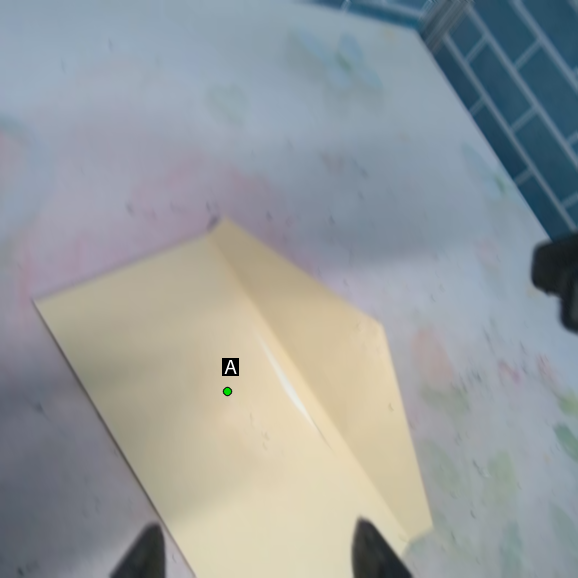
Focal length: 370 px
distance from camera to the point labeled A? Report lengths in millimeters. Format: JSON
{"result_mm": 213}
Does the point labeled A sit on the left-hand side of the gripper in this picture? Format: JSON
{"result": true}
